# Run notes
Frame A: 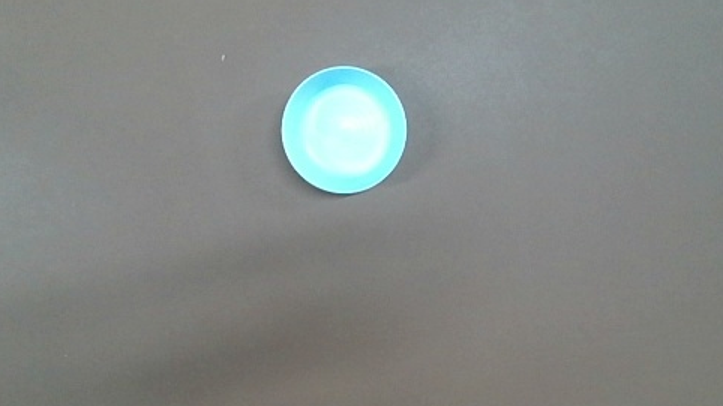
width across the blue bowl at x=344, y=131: 12.5 cm.
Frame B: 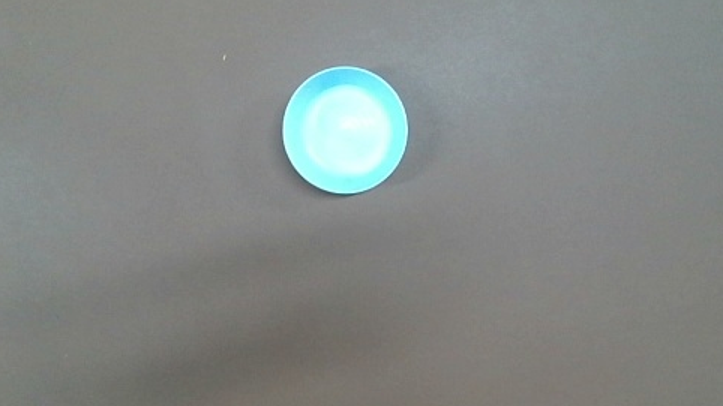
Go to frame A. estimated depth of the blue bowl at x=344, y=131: 59.4 cm.
